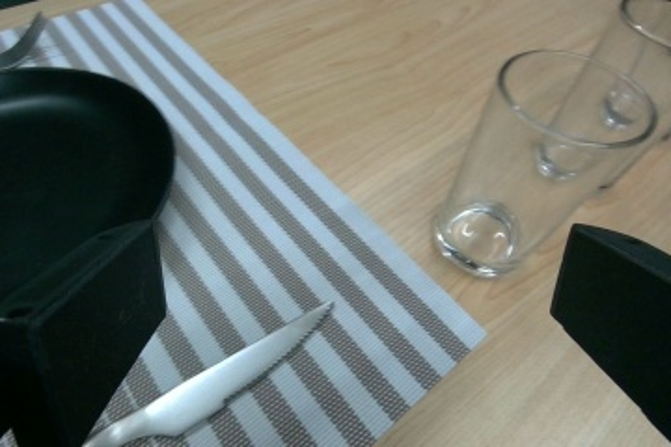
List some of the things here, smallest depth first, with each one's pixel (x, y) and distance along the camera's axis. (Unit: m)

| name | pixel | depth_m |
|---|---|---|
| clear drinking glass | [543, 142] | 0.154 |
| silver serrated knife | [205, 393] | 0.189 |
| striped placemat | [254, 237] | 0.247 |

